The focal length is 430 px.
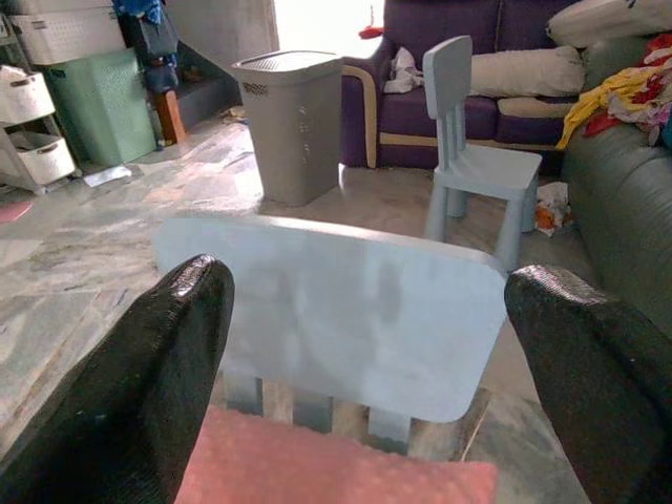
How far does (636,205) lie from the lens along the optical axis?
986mm

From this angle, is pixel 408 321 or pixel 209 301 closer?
pixel 209 301

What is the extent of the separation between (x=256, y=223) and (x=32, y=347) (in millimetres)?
1157

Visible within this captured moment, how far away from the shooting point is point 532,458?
2.912 ft

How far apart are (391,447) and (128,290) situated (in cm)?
121.1

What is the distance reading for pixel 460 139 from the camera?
1.477 metres

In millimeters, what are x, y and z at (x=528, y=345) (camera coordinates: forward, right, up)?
(95, 43, -22)

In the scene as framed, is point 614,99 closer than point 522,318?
No

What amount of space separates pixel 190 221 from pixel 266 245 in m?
0.088

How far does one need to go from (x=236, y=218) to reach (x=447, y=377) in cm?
26.5

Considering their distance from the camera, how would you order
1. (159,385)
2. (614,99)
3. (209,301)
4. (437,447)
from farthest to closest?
(614,99) > (437,447) > (209,301) > (159,385)

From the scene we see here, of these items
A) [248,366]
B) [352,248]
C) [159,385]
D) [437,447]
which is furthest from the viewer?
[437,447]

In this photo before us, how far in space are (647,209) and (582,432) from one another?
107.9 centimetres

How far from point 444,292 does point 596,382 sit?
0.322m

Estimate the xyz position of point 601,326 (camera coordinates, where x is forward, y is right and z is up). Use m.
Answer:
(0.072, 0.044, -0.013)

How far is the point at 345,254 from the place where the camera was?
411 mm

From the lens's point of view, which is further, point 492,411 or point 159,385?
point 492,411

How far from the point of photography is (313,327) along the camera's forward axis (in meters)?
0.450

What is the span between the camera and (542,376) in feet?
0.295

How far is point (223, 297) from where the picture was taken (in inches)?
3.84

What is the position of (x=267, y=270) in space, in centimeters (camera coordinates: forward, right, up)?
(44.4, -7.2, -2.5)

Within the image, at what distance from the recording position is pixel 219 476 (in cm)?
40.6

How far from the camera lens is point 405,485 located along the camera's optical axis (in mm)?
397
